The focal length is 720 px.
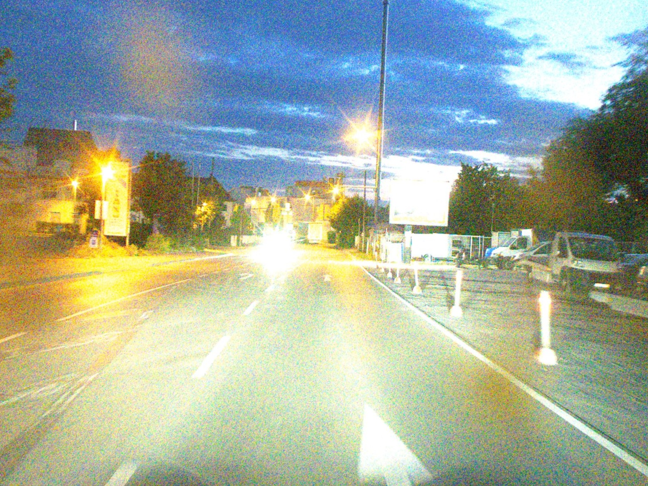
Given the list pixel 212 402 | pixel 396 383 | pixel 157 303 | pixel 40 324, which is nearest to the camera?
pixel 212 402

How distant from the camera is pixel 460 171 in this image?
261ft

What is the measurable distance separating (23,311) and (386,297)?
875 cm

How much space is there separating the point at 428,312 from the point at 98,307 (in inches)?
263

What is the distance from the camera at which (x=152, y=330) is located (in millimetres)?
11243

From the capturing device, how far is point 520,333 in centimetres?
1222

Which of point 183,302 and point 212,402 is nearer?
point 212,402

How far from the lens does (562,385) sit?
786 centimetres

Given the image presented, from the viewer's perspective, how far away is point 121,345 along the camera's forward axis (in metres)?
9.78

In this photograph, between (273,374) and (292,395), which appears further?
(273,374)

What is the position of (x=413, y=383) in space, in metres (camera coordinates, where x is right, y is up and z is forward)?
(0.94, -1.41, 7.66)

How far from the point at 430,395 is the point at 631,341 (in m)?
5.97

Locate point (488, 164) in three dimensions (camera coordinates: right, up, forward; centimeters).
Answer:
(1792, 819, 7875)

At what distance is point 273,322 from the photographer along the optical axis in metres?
12.7

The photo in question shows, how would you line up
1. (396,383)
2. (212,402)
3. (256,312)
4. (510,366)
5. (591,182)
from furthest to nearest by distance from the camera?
(591,182) > (256,312) > (510,366) > (396,383) > (212,402)

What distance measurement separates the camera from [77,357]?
28.7ft

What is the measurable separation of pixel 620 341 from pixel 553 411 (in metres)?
5.75

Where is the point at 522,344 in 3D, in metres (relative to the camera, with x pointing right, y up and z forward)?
(2.97, -1.45, 10.85)

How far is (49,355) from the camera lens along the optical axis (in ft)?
29.2

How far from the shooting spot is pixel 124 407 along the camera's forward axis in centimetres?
635

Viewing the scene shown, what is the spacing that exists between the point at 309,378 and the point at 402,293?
1304cm

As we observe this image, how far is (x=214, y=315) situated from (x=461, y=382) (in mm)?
6787

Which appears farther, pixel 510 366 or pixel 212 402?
pixel 510 366
